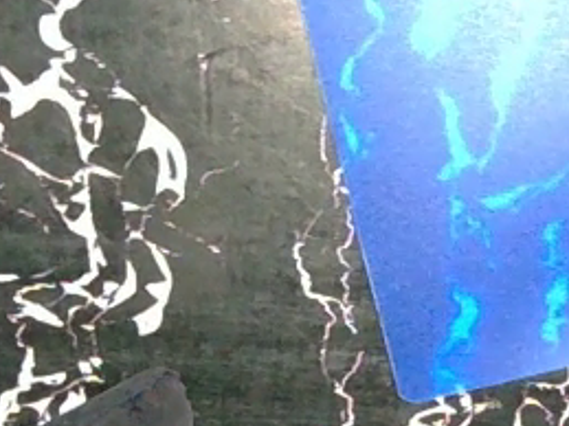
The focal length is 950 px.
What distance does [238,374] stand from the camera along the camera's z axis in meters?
0.337

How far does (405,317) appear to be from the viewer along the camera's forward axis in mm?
328

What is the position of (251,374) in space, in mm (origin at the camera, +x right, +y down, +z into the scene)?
(-10, 57, 338)

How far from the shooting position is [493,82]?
283 millimetres

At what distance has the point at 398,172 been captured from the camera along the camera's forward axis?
29.8 centimetres

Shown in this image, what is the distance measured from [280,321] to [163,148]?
0.241 feet

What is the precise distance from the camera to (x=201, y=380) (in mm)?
338

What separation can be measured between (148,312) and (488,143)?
0.124m

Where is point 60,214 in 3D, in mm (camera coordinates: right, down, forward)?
(-65, 1, 303)

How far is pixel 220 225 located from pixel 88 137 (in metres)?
0.047

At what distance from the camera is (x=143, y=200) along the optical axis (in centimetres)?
30.1

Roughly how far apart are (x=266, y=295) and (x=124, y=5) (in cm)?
10.3

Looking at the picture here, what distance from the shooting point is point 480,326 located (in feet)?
1.085

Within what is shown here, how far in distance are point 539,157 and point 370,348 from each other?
0.299ft

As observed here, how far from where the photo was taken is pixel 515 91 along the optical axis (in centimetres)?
28.5

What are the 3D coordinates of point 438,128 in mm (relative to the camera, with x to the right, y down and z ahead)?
(48, -26, 291)

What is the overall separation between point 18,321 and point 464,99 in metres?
0.158

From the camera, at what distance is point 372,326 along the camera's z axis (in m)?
0.329
